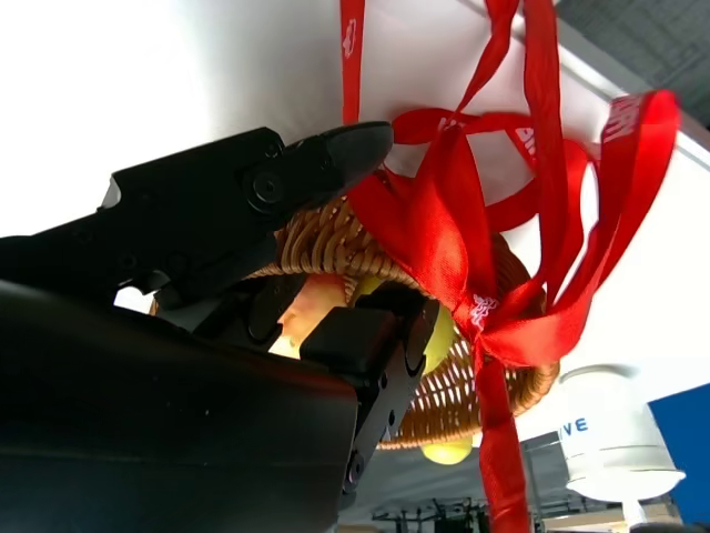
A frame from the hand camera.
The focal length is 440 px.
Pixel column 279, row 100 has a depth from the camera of 17.9 cm.
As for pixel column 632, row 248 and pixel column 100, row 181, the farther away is pixel column 632, row 248.
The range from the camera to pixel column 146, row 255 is 7.1 cm.
